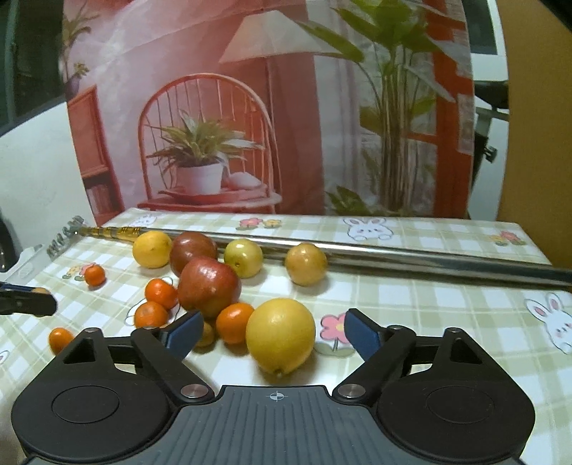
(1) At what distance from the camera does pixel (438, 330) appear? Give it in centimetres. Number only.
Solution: 21
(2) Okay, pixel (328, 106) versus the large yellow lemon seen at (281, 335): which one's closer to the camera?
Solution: large yellow lemon seen at (281, 335)
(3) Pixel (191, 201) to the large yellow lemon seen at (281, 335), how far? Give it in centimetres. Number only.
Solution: 65
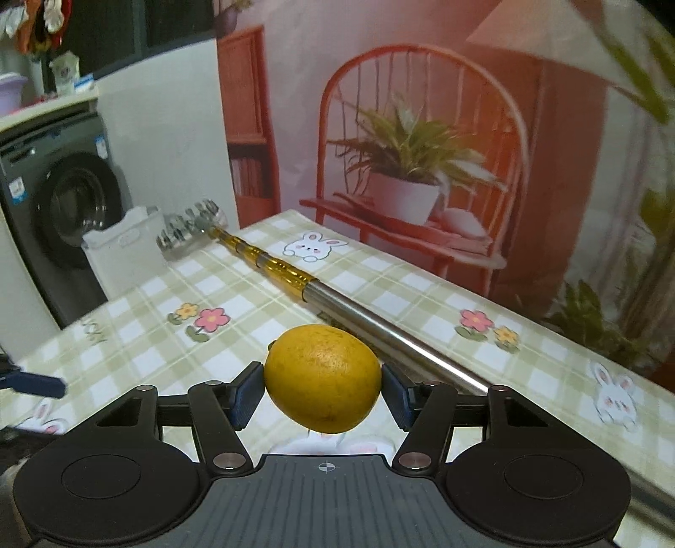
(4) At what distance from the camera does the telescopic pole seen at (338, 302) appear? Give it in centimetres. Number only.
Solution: 33
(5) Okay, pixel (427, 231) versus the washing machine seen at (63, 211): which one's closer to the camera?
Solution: pixel (427, 231)
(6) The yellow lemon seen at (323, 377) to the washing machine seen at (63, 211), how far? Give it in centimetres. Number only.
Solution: 144
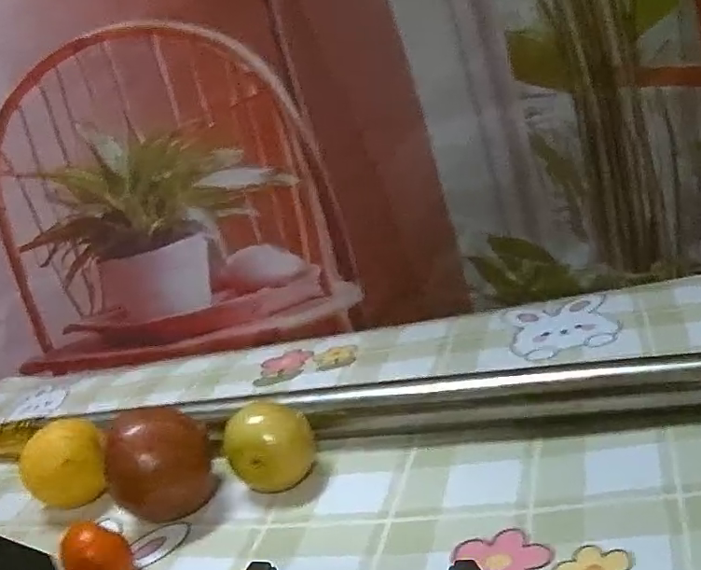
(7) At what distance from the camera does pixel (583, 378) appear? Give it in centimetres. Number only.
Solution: 32
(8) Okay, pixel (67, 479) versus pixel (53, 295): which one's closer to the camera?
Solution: pixel (67, 479)
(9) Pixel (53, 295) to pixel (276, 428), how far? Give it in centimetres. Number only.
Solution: 58
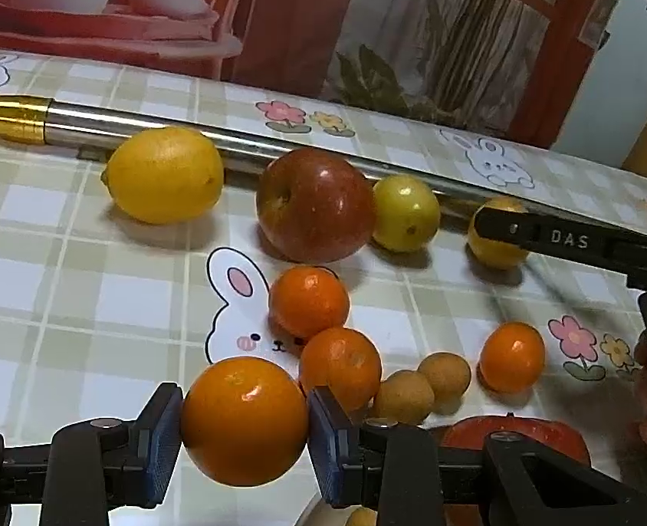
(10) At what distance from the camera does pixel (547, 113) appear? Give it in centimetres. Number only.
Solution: 79
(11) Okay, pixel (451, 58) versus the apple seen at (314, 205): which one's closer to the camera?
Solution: apple seen at (314, 205)
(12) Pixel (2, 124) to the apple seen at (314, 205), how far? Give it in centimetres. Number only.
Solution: 20
